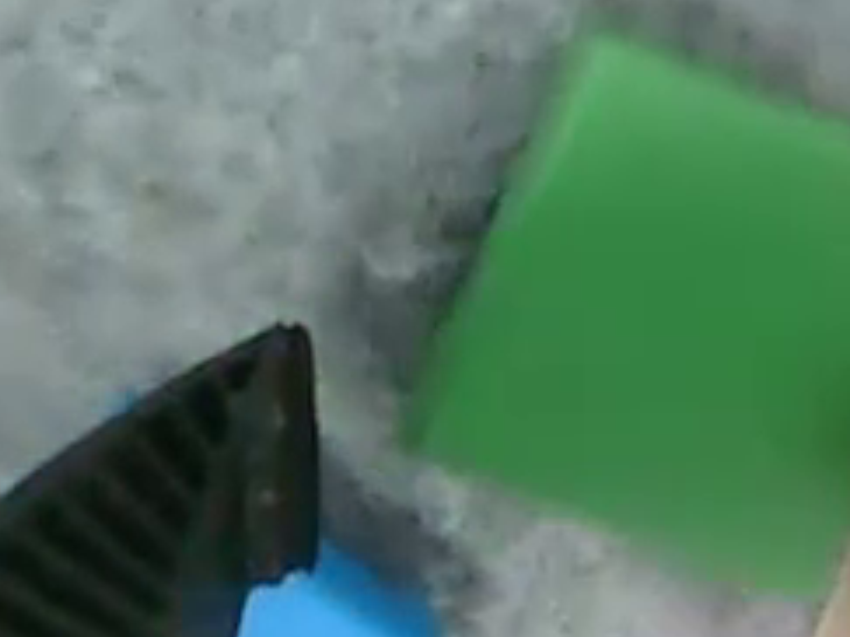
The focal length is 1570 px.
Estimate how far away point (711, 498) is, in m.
0.12
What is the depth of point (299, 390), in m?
0.12
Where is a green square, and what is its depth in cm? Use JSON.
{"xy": [711, 316], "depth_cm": 11.8}
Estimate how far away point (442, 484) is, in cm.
13.4
